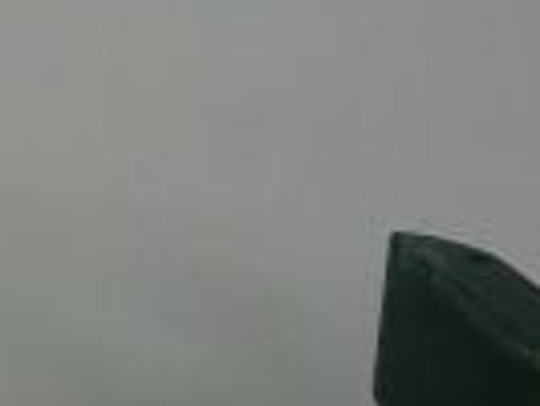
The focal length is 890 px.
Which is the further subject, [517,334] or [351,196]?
[351,196]

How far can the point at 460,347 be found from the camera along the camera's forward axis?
88mm

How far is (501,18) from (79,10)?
104 mm

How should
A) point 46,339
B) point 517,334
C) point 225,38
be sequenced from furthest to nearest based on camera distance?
point 225,38 > point 46,339 > point 517,334

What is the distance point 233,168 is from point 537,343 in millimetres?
126

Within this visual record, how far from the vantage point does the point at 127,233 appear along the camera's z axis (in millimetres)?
188

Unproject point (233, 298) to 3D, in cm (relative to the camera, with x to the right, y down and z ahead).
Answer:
(-0.8, 2.0, 18.2)

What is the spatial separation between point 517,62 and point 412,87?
0.03 m

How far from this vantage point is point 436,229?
0.642 ft

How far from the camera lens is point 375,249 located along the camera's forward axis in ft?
0.63

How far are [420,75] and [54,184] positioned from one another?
90 millimetres

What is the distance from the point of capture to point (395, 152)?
206 millimetres

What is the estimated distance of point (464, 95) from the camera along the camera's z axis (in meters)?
0.22

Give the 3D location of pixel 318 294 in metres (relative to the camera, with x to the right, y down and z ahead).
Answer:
(0.009, 0.019, 0.184)

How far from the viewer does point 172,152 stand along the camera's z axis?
201mm

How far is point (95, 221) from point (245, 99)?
48 mm

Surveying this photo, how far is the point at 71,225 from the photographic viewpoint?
0.615 feet

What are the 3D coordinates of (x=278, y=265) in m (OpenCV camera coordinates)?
(0.001, 0.013, 0.187)

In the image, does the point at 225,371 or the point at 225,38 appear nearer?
the point at 225,371

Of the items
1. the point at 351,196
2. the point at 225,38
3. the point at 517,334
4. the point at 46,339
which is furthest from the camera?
the point at 225,38

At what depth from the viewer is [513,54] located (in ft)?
0.74

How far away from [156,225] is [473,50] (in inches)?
3.52
